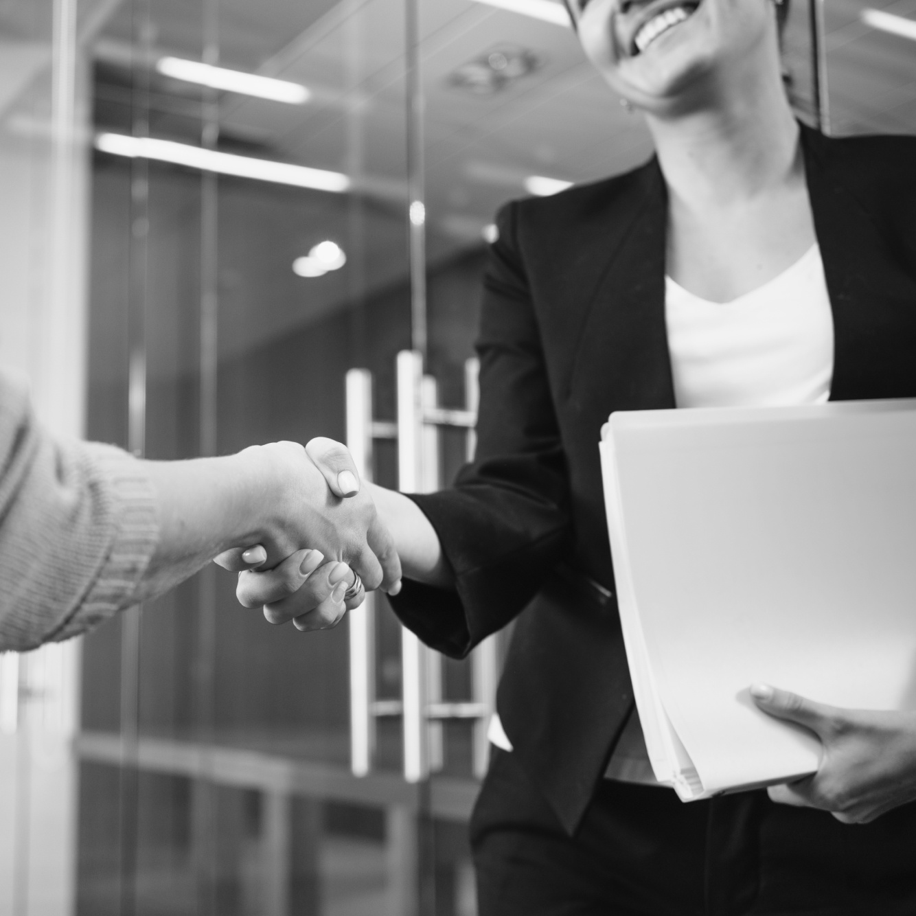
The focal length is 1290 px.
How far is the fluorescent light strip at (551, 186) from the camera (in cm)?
205.3
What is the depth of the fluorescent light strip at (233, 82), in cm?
301.8
